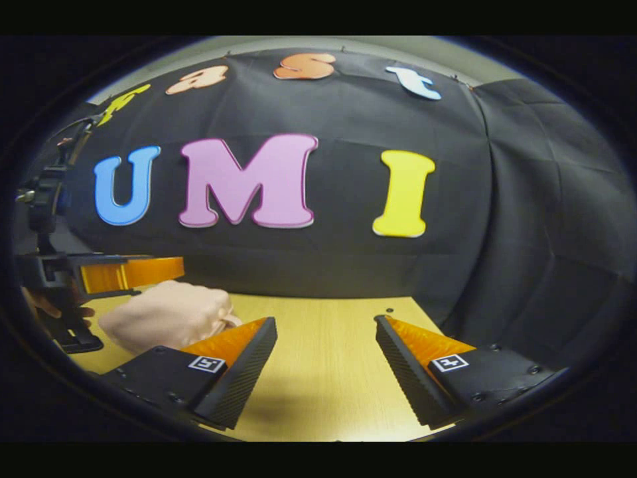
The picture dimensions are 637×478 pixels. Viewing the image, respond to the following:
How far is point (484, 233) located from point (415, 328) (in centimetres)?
72.9

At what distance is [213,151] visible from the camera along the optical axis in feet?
1.355

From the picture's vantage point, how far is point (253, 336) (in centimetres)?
10.6

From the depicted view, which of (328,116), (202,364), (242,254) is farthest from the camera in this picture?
(242,254)

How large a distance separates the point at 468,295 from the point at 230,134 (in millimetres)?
1028

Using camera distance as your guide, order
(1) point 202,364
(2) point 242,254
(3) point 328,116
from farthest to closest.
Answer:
(2) point 242,254, (3) point 328,116, (1) point 202,364

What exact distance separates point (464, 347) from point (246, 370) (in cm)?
12.0

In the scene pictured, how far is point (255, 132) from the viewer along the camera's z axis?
412 millimetres

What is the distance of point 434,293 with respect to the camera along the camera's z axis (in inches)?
24.97

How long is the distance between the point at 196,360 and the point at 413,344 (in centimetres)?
11.7

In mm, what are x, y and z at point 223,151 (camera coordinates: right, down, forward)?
(-239, -258, 417)

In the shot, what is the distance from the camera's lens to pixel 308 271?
0.567m

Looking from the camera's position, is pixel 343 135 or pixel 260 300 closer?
pixel 343 135

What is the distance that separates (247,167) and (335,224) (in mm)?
279

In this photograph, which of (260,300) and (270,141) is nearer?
(270,141)

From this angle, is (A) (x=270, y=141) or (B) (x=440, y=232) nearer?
(A) (x=270, y=141)

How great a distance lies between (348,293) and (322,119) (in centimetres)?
57.9

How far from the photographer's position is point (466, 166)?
47.3 cm

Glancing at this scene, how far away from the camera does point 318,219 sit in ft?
1.662

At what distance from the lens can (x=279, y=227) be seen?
0.507 metres

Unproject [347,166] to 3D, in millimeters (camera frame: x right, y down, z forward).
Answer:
(70, -205, 462)

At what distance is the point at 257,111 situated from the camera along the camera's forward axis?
0.390m

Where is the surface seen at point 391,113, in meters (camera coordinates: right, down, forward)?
(0.200, -0.407, 0.416)
